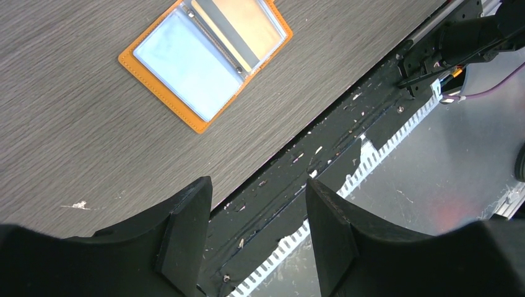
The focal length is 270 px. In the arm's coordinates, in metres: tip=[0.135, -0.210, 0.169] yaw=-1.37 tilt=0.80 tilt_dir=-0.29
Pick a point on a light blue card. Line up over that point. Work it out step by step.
Light blue card: pixel (177, 54)
Spot straight below the gripper: (194, 142)
Gap right in the picture ≈ -0.015 m
Gap up in the picture ≈ 0.088 m
Picture right, in the arm's axes = (cos(yaw), sin(yaw)) = (cos(-1.37), sin(-1.37)) = (0.199, -0.980)
Picture up, in the arm's axes = (-sin(yaw), cos(yaw)) = (0.980, 0.199)
Move = gap right × picture right + gap up × picture up = -0.015 × (0.199, -0.980) + 0.088 × (0.980, 0.199) = (0.083, 0.032) m
Goal = tip + move = (0.135, -0.210) + (0.083, 0.032) = (0.218, -0.178) m
Distance to move = √(0.083² + 0.032²) = 0.089 m
Lined up to begin with (within 0.02 m)? 0.089 ≥ 0.02, so no
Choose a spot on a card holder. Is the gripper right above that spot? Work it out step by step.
Card holder: pixel (199, 54)
Spot straight below the gripper: (194, 142)
Gap right in the picture ≈ 0.006 m
Gap up in the picture ≈ 0.089 m
Picture right, in the arm's axes = (cos(yaw), sin(yaw)) = (cos(-1.37), sin(-1.37)) = (0.199, -0.980)
Picture up, in the arm's axes = (-sin(yaw), cos(yaw)) = (0.980, 0.199)
Move = gap right × picture right + gap up × picture up = 0.006 × (0.199, -0.980) + 0.089 × (0.980, 0.199) = (0.088, 0.012) m
Goal = tip + move = (0.135, -0.210) + (0.088, 0.012) = (0.223, -0.198) m
Distance to move = √(0.088² + 0.012²) = 0.089 m
Lined up (within 0.02 m)? 0.089 ≥ 0.02, so no
